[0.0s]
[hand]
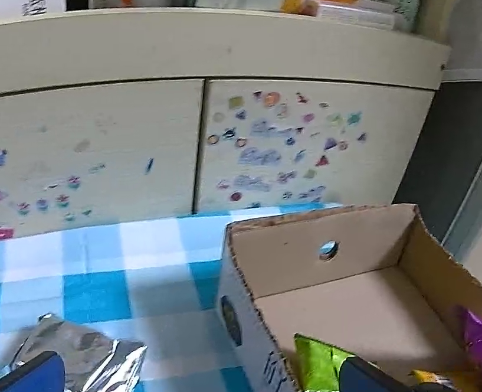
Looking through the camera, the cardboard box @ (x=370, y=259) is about 38.5 centimeters away.
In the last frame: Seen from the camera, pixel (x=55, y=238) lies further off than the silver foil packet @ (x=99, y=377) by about 13.0 centimeters.
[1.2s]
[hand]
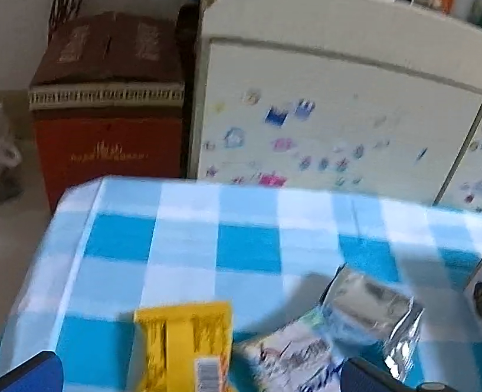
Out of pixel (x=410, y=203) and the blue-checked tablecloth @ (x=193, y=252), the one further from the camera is pixel (x=410, y=203).
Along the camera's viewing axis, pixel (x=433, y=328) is 33.1 centimeters out.
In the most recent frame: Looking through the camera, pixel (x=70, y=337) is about 28.3 centimeters away.
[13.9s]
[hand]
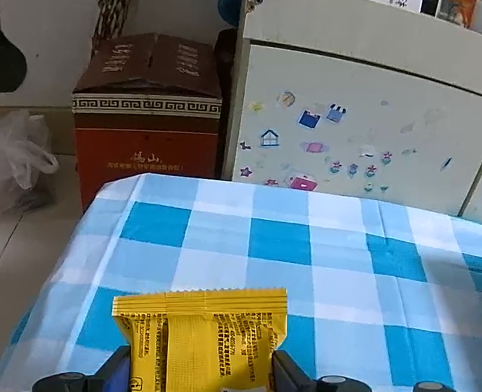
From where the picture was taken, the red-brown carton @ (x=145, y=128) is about 60.6 centimeters away.
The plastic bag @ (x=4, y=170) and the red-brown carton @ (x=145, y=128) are 30.0 centimeters apart.
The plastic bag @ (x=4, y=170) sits 69.8 centimeters from the camera.
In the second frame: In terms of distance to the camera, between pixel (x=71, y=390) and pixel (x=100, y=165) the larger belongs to pixel (x=100, y=165).
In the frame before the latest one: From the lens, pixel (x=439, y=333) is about 32.9 centimeters away.
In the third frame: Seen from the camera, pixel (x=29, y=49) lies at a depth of 82.8 centimeters.
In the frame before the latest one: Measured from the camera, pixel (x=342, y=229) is 40.6 centimeters away.
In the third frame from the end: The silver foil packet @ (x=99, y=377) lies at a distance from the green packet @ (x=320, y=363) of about 14.4 centimeters.
